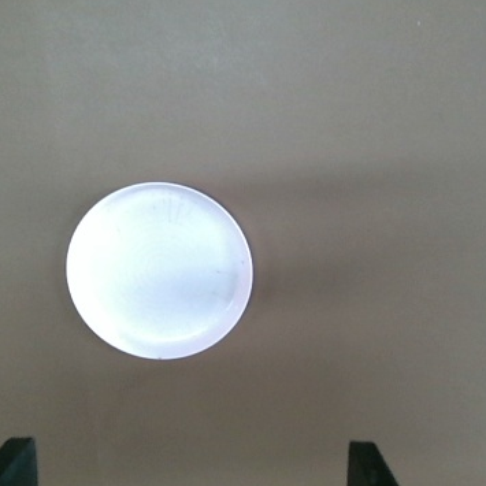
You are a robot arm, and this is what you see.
What does the white plate measure across? A rough figure will do.
Answer: 185 mm
What distance is the white plate from the camera at? A rough figure will do.
Answer: 541 mm
